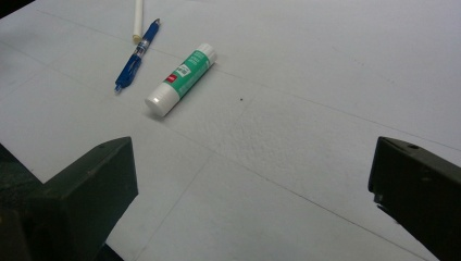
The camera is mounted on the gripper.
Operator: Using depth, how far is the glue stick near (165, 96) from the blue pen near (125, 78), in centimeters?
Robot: Approx. 8.2 centimeters
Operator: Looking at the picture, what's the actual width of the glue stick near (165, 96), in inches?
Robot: Approx. 0.9 inches
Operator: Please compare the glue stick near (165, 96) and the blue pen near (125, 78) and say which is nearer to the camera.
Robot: The glue stick
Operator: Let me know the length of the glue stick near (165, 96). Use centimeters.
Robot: Approx. 9.7 centimeters
